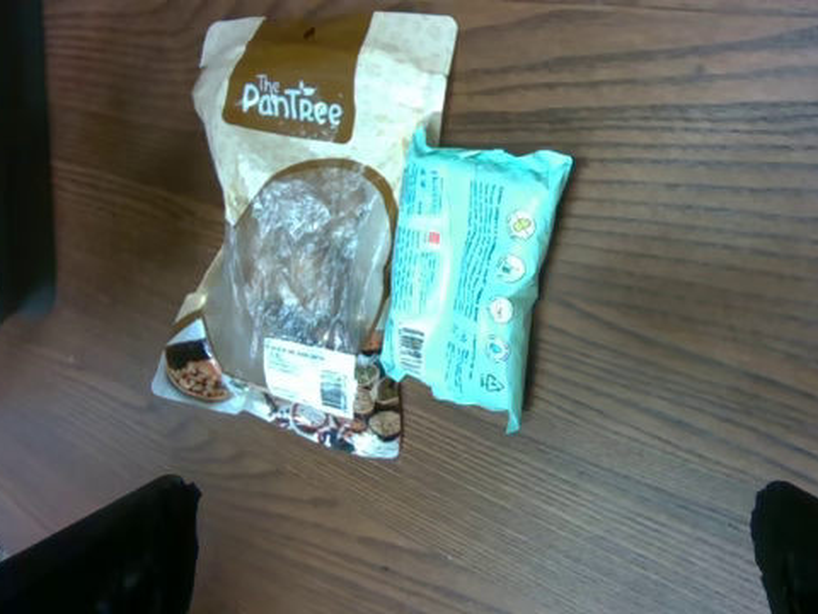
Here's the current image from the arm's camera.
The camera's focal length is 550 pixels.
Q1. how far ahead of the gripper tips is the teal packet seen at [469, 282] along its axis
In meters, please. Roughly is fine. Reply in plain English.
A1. In the pointing direction, the distance still to close between the jaws and the teal packet seen at [469, 282] is 0.16 meters.

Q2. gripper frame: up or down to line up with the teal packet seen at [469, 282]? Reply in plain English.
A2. For pointing at the teal packet seen at [469, 282], the required vertical shift in the gripper's own frame is down.

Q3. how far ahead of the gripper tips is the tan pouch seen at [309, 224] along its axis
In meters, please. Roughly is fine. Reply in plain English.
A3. In the pointing direction, the distance still to close between the jaws and the tan pouch seen at [309, 224] is 0.20 meters.

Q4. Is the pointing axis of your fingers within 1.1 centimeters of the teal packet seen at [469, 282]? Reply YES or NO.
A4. NO.

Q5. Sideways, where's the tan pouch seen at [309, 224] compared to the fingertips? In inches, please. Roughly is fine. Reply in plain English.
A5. To be in line with the tan pouch seen at [309, 224], the fingertips should slide 4 inches to the left.

